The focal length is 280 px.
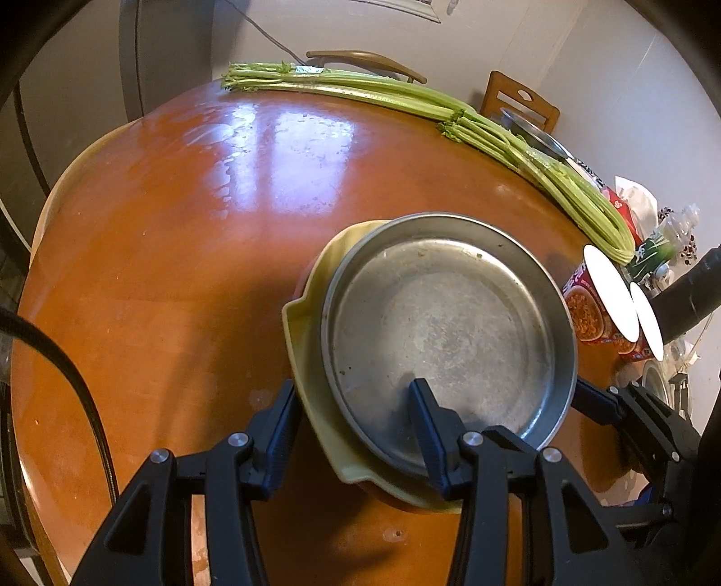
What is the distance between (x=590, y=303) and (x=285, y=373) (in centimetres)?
25.6

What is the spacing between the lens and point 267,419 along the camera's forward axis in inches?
3.48

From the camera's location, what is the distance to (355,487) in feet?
0.390

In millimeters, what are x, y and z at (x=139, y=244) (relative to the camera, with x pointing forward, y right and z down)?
(148, -156, -50)

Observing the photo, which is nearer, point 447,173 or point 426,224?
point 426,224

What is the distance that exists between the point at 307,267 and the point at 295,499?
0.133 m

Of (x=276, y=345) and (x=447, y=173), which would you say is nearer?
(x=276, y=345)

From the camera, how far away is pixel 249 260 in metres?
0.164

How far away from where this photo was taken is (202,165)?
0.646 ft

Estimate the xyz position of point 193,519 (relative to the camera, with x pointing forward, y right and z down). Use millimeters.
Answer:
(90, -81, 101)

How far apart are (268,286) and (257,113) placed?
0.863 ft

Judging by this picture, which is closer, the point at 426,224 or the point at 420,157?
the point at 426,224

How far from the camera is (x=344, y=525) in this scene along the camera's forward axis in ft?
0.354

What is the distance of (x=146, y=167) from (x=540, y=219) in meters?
0.470

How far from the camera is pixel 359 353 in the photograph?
126mm

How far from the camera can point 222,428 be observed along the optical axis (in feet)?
0.383

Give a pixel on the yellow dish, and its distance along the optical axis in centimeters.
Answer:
(311, 316), 11.7 centimeters

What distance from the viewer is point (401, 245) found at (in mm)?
149

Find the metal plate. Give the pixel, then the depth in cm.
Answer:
(446, 329), 13.8 cm
